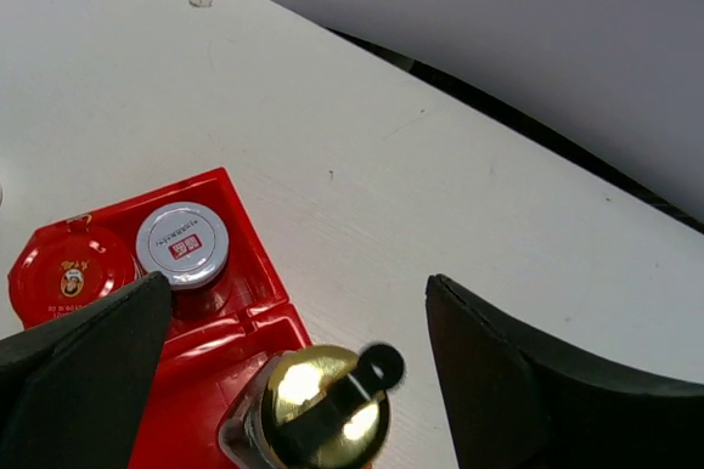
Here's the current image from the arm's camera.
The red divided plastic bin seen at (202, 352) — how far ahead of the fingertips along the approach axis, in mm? 53 millimetres forward.
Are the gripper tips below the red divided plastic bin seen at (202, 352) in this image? No.
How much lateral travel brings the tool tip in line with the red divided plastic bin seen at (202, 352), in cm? 7.0 centimetres left, more or less.
